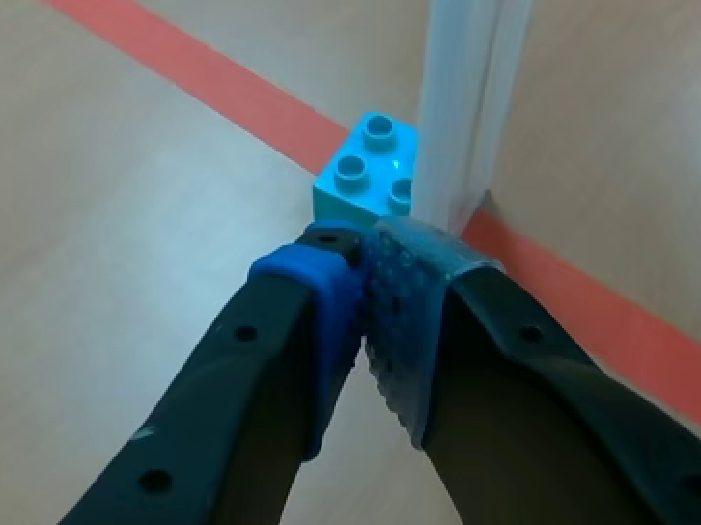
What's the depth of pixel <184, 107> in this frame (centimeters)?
24.1 centimeters
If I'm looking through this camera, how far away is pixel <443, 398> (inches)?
4.1 inches
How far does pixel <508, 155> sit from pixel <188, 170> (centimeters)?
9.8 centimeters
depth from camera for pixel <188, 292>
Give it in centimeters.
20.8 centimeters
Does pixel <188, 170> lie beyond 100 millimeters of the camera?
yes
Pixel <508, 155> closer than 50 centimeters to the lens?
yes
